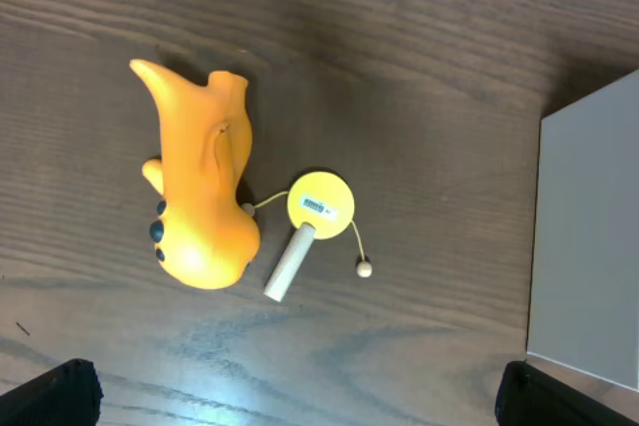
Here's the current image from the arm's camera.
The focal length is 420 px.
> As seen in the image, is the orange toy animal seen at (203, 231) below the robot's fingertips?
no
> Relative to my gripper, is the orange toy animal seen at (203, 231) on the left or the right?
left
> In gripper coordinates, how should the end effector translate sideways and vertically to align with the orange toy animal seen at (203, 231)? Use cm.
left: 5.2 cm, down: 3.7 cm
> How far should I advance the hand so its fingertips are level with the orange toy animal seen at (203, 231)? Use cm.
approx. 15.6 cm
